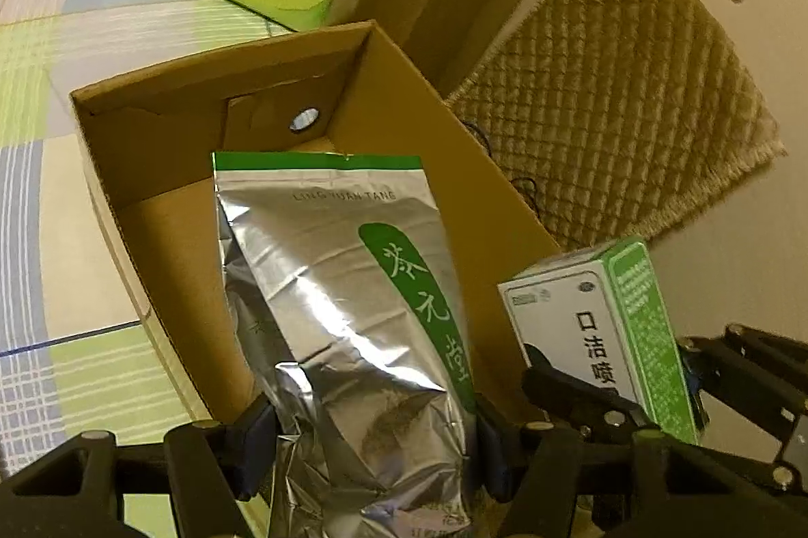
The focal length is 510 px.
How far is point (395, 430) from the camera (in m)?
0.118
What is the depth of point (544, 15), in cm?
70.8
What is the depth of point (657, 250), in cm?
72.8
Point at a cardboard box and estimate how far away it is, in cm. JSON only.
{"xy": [153, 128], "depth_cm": 28.8}
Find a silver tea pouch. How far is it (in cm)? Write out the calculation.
Position in the image: (339, 272)
Opposite edges: (245, 356), (465, 329)
Size in pixels = √((465 − 245)² + (356 − 329)²) = 222 px
True size ≈ 5.9 cm
Depth = focal length × true size / size in pixels = 510 × 5.9 / 222 = 13.6 cm
